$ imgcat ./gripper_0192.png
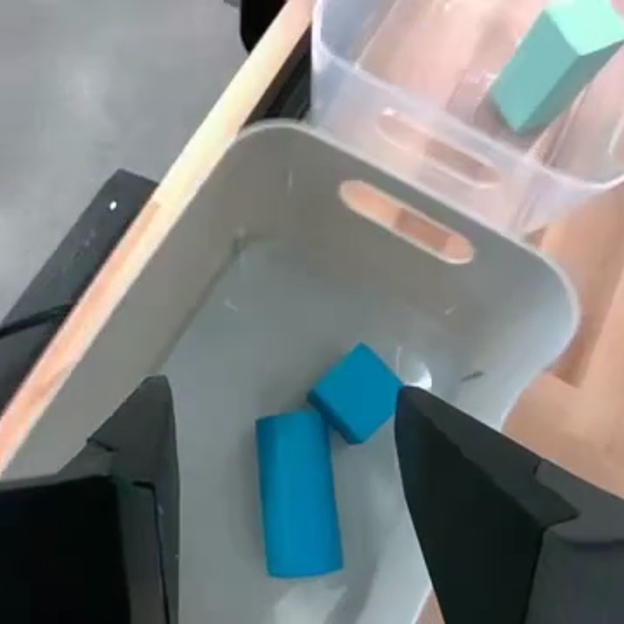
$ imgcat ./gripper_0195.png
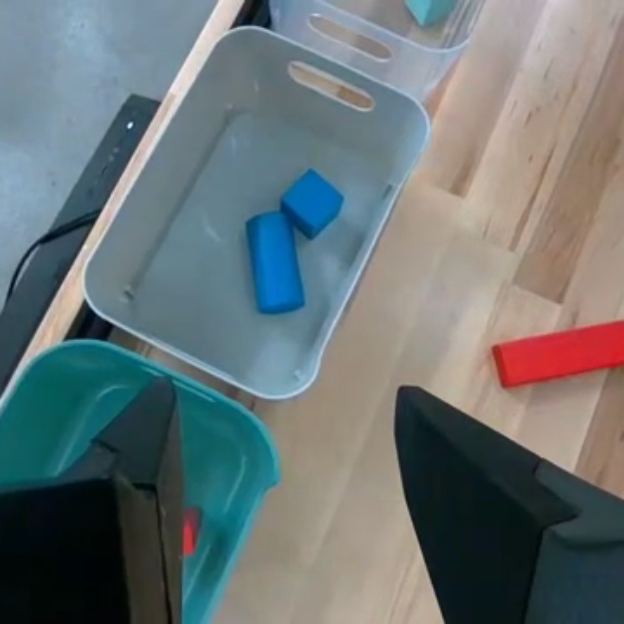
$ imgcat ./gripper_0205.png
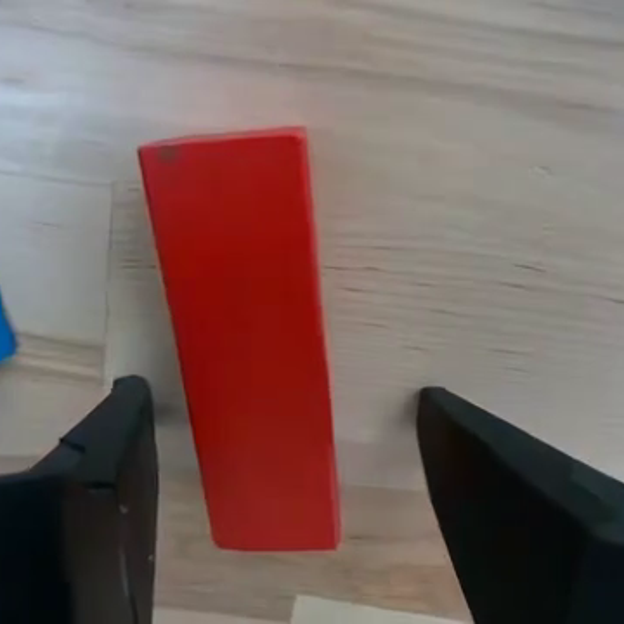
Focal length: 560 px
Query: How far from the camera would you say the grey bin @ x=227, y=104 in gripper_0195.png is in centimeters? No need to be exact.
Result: 39
